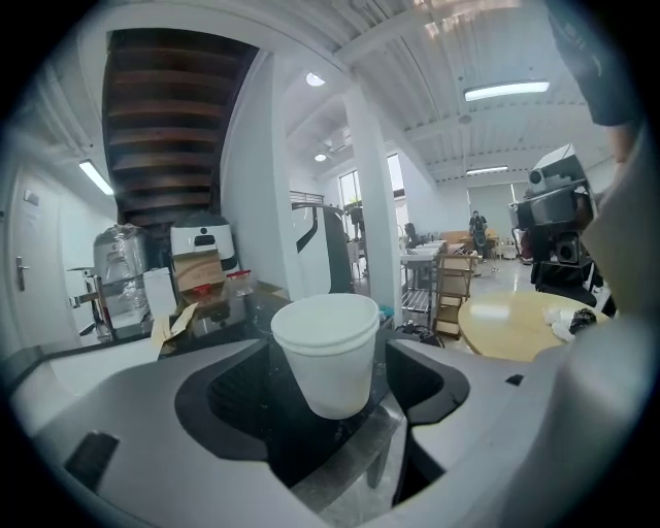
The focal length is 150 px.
Checking pixel <373, 204> against pixel <340, 243>, the farther from the camera turns out to be pixel <340, 243>.
From where the picture was taken, pixel <448, 136> is about 2.06 m away.
Pixel <385, 242> lies at roughly 1.18 m from the camera.
The actual distance between pixel <392, 324> and pixel <448, 136> is close to 3.47 m.
